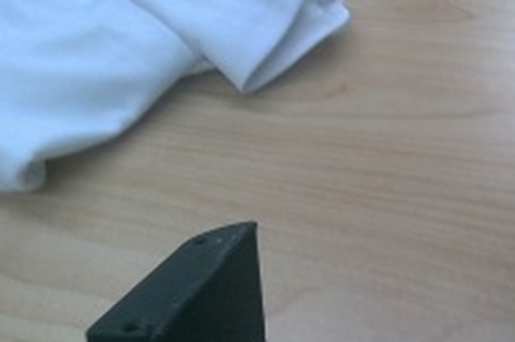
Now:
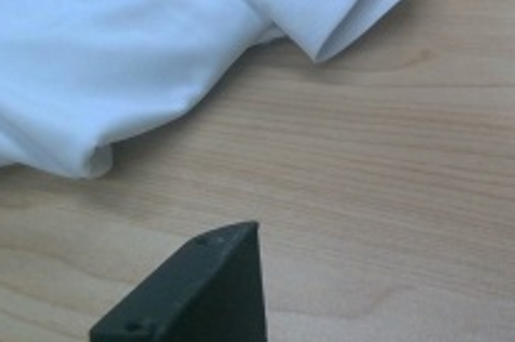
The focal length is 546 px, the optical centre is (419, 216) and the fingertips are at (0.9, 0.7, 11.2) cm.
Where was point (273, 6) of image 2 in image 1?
[205, 41]
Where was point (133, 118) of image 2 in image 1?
[68, 137]
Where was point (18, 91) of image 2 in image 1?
out of view
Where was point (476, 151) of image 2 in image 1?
[384, 173]
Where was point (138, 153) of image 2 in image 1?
[70, 170]
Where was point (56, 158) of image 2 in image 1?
out of view
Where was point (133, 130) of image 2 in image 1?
[68, 148]
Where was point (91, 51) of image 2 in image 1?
[27, 76]
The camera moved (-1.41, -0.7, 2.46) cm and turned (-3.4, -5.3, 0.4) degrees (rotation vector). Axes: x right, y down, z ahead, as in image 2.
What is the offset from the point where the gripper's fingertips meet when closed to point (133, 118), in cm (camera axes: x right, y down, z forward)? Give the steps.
Match in image 1: (68, 137)
Lens distortion: small
With the camera's turn undone = (68, 137) rotated by (3.4, 5.3, -0.4) degrees = (132, 111)
Shift in y = 111 - 118 = -7 px, too small to triangulate
Depth by eye ≈ 18.3 cm
Right of the camera = (x - centre x) * depth / focal length = (133 - 419) * 18.3 / 546 = -9.6 cm
Down from the camera = (y - centre y) * depth / focal length = (118 - 216) * 18.3 / 546 = -3.3 cm
Offset = (right, down, depth) - fingertips = (-9.6, -3.3, 18.3) - (0.9, 0.7, 11.2) = (-10.5, -4.0, 7.1) cm
Between the fingers? no
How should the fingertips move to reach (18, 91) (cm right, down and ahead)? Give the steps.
Match in image 1: out of view, so can't triangulate
Depth by eye ≈ 18.2 cm
Right of the camera = (x - centre x) * depth / focal length = (18 - 419) * 18.2 / 546 = -13.4 cm
Down from the camera = (y - centre y) * depth / focal length = (91 - 216) * 18.2 / 546 = -4.2 cm
Offset = (right, down, depth) - fingertips = (-13.4, -4.2, 18.2) - (0.9, 0.7, 11.2) = (-14.3, -4.9, 7.0) cm
Between the fingers? no
